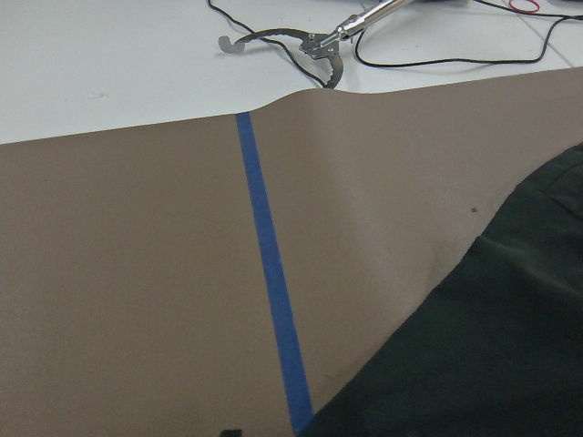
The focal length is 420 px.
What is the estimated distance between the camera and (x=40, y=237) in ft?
0.781

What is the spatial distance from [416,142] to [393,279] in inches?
4.23

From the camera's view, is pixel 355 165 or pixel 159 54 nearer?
pixel 355 165

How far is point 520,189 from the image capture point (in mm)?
247

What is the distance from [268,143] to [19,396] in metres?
0.191

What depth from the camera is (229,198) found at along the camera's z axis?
25.3 cm

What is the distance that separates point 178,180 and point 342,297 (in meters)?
0.125

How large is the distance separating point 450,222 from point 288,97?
0.142 meters

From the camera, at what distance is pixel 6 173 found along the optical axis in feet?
0.883

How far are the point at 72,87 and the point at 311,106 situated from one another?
1.132 ft

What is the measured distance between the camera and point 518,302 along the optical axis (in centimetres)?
20.2

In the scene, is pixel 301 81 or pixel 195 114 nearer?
pixel 195 114

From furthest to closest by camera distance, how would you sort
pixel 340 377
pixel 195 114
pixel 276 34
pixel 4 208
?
pixel 276 34, pixel 195 114, pixel 4 208, pixel 340 377

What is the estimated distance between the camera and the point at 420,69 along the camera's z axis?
1.683ft

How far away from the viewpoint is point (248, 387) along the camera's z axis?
186 millimetres

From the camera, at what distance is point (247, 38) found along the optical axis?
0.528 meters

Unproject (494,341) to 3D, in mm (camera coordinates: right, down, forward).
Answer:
(92, 55, 192)

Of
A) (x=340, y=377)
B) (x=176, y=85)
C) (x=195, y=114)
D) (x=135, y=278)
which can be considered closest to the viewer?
(x=340, y=377)

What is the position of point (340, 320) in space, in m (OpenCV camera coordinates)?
(0.023, 0.048, 0.204)

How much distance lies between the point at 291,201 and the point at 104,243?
107 mm

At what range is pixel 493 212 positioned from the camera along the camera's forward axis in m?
0.244

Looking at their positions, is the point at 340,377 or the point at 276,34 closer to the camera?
the point at 340,377

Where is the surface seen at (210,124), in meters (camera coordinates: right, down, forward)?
(-0.056, -0.067, 0.294)
